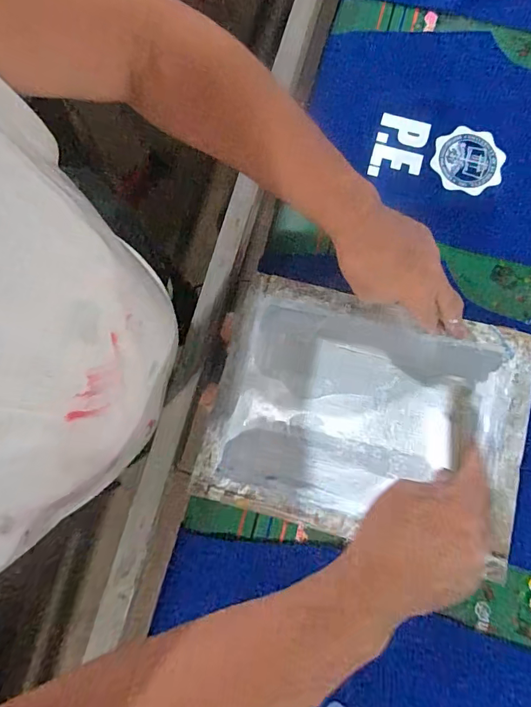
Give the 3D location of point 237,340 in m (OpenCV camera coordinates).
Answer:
(-0.027, -0.026, 0.489)

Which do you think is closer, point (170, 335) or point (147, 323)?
point (147, 323)

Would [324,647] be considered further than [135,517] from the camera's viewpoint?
No

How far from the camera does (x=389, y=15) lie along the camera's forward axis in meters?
0.50

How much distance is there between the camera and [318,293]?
1.573 feet

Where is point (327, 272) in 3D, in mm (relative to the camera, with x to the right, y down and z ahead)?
(82, -113, 535)

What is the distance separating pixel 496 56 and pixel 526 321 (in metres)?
0.36

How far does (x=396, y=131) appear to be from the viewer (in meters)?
0.50

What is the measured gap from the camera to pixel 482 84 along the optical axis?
0.50 m

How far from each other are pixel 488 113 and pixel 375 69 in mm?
172

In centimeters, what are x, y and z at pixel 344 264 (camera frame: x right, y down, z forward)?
(7.7, -9.2, 39.6)

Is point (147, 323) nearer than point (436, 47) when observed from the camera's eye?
Yes

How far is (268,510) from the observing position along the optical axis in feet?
1.61

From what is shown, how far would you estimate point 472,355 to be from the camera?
1.679 feet

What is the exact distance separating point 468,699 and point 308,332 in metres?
0.41

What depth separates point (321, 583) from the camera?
358 mm

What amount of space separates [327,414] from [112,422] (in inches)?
9.50

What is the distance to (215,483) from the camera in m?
0.50

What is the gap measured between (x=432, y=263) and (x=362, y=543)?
241mm

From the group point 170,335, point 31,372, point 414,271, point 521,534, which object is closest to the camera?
point 31,372

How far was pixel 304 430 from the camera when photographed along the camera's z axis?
53.0 centimetres

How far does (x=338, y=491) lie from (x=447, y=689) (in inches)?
8.90

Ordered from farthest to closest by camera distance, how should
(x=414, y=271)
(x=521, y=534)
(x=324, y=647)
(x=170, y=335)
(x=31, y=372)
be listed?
(x=521, y=534) → (x=170, y=335) → (x=414, y=271) → (x=324, y=647) → (x=31, y=372)
